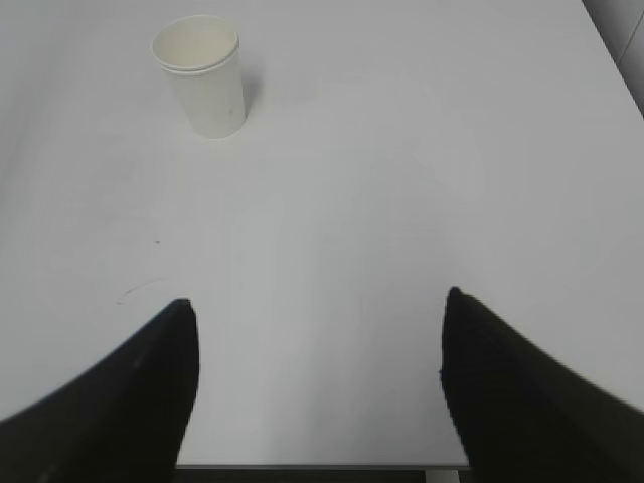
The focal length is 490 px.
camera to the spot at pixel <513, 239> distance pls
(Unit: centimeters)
roughly 38.8 cm
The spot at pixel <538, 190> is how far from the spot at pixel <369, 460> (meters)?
roughly 0.255 m
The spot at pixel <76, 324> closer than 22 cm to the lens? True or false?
false
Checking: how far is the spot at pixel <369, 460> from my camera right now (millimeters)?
roughly 304 mm
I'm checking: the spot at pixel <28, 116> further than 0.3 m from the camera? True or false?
true
